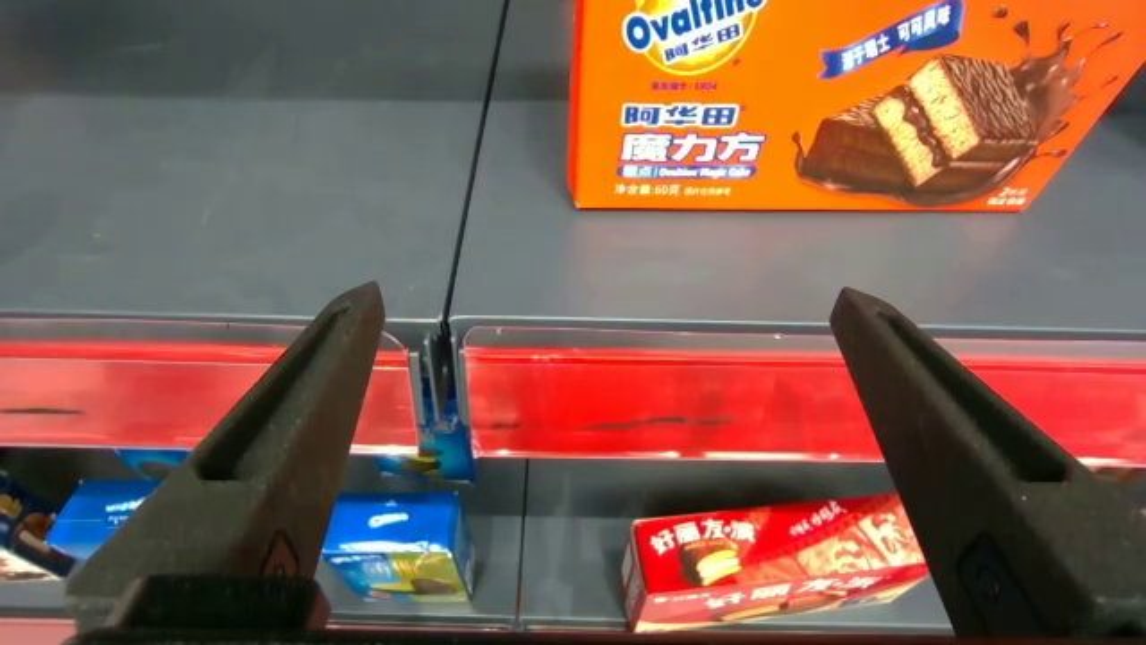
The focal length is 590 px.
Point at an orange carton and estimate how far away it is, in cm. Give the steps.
Pixel: (761, 104)
Edge pixels: (572, 105), (1107, 105)
Size in pixels = 1107 − 572 = 535 px
Actual size ≈ 18.7 cm
Depth = focal length × actual size ÷ size in pixels = 590 × 18.7 ÷ 535 = 20.6 cm
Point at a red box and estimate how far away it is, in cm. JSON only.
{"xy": [774, 561], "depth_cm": 46.0}
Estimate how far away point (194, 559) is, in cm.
6.4
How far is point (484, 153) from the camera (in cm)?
25.6
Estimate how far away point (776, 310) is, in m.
0.20
